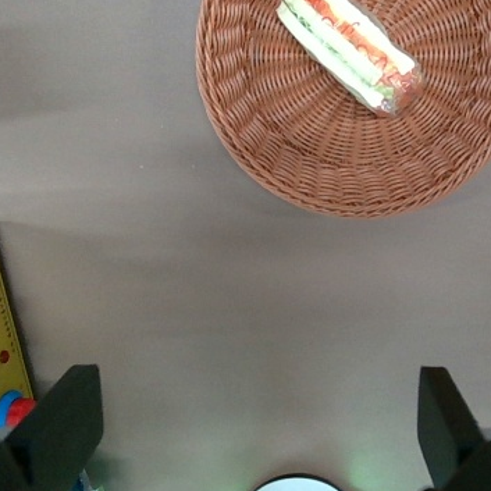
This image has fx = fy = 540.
(1) Is the target, the sandwich, left or right of where the fingers are?
Solution: Right.
(2) How far ahead along the tool axis is the reddish-brown wicker basket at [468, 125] from the TCP?
Solution: 36.1 cm.
(3) can u tell if the reddish-brown wicker basket is left or right of gripper
Solution: Right.
(4) What's the forward offset of the sandwich from the fingertips along the tool axis?
Solution: 28.2 cm.
